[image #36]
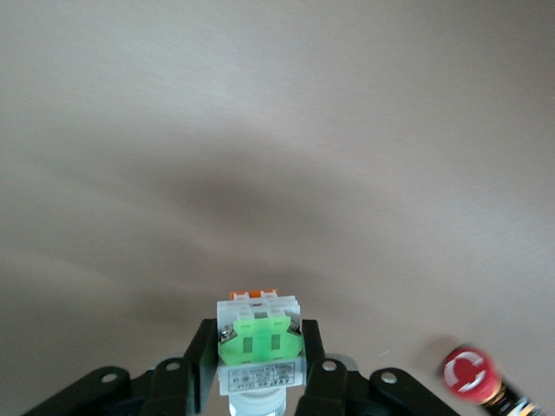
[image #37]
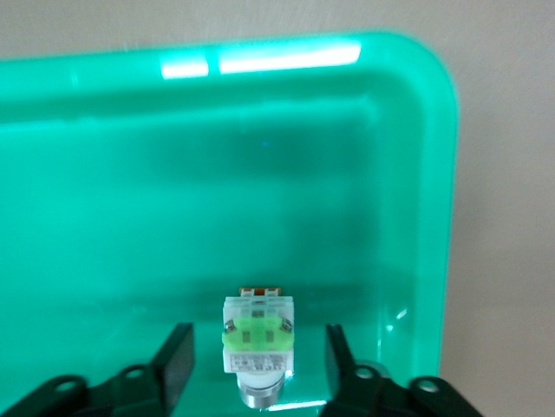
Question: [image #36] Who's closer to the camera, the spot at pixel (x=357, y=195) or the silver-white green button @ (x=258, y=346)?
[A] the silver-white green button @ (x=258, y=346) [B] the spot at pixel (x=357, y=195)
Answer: [A]

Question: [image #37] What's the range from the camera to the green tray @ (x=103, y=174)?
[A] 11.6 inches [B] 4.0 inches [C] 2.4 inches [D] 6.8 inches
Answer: [D]

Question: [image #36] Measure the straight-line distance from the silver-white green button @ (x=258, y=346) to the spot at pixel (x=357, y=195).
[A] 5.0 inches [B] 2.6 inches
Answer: [A]

